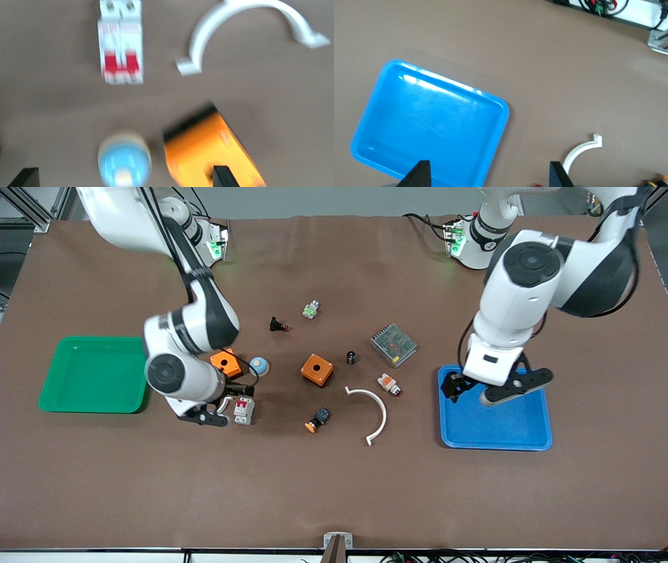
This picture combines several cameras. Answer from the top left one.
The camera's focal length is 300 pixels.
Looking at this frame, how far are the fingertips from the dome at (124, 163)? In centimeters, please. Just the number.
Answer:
16.9
